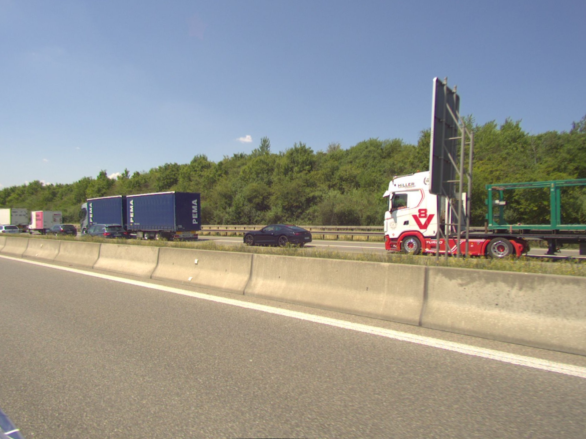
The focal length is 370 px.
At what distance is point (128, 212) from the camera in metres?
33.2

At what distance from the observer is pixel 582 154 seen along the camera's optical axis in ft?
106

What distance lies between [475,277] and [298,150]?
47.9 metres

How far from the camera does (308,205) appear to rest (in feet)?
151

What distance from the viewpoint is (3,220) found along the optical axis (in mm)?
57395

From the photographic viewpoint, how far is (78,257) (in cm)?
1256

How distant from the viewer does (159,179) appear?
73.5m

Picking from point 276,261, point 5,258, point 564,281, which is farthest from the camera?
point 5,258

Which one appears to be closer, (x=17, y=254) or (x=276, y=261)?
(x=276, y=261)

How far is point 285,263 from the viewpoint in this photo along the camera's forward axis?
22.7 ft

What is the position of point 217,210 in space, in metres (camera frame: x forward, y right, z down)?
(56.35, -11.83, -1.37)

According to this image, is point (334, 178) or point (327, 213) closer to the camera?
point (327, 213)

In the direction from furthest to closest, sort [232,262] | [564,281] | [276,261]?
[232,262] > [276,261] > [564,281]

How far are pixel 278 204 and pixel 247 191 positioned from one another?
19.1 ft

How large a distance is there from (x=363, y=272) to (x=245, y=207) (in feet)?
149

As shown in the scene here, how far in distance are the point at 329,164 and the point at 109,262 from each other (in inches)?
1680

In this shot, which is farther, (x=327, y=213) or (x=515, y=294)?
(x=327, y=213)

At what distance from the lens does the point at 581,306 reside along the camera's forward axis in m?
4.27

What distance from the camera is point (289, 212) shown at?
154 feet

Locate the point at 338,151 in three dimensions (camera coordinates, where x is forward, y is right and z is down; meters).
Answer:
(56.66, 6.87, -10.22)

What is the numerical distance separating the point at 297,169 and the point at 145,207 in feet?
77.4

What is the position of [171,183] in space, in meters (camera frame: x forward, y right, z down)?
(72.41, -24.59, -7.13)

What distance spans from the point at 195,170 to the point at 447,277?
6619cm
